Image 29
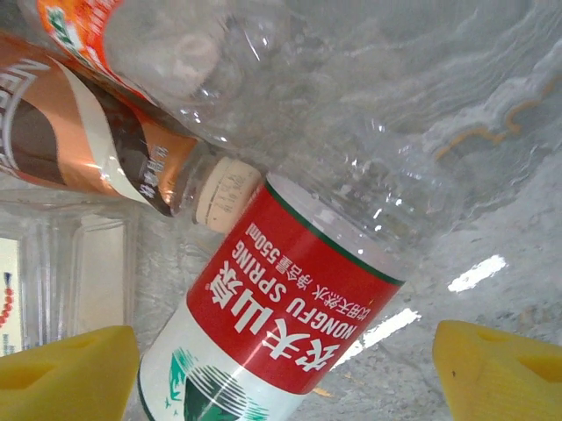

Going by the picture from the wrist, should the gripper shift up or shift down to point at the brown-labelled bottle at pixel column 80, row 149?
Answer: up
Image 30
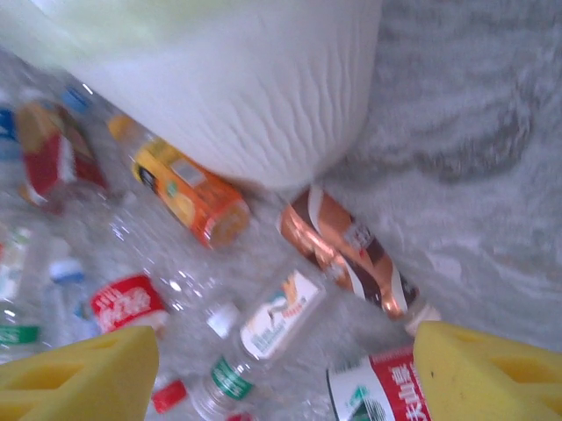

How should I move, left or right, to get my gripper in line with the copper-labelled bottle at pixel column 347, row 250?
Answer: right
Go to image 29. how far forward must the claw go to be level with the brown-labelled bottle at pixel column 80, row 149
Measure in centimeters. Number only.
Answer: 5.7
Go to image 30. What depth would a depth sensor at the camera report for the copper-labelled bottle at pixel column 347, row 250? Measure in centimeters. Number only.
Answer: 29.1
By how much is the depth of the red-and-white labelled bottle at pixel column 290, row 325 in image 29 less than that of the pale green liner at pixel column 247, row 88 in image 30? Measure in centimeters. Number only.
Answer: 8.6
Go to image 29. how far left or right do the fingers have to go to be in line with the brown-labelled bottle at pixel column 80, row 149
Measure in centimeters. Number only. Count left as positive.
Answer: 7.7
